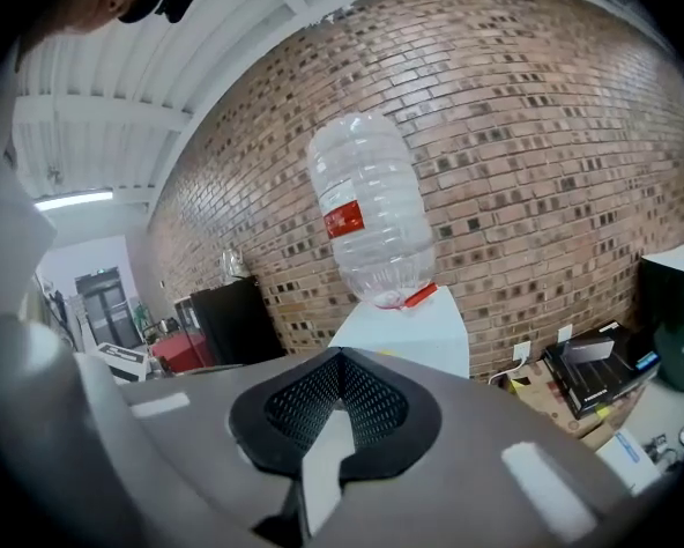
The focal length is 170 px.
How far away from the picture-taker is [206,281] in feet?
4.358

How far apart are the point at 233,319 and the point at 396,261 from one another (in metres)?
0.870

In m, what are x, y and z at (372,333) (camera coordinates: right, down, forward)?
(0.065, 0.127, 0.361)

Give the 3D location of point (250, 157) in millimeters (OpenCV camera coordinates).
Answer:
(-532, -667, 830)

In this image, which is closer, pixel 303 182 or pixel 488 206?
pixel 488 206

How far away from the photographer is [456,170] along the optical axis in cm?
50.6

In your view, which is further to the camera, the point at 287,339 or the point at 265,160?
the point at 287,339

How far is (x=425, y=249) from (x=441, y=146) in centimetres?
48.9

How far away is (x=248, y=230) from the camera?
95.6cm

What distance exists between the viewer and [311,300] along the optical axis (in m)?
0.898

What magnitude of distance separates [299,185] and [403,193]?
610 mm

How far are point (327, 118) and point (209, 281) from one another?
1.473 m

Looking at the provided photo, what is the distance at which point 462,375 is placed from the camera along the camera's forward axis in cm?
27.4

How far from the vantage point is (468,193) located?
513 mm

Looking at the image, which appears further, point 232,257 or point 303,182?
point 232,257

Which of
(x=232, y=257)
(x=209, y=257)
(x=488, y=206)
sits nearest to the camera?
(x=488, y=206)

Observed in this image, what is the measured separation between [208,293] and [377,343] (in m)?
0.803

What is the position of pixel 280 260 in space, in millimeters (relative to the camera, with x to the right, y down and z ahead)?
(-333, -71, 913)

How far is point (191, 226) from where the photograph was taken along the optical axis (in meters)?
1.253

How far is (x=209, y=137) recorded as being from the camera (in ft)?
3.067

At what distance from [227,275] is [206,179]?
2.678 feet

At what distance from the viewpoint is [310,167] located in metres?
0.372

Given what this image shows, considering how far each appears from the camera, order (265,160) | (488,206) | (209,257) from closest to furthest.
(488,206)
(265,160)
(209,257)
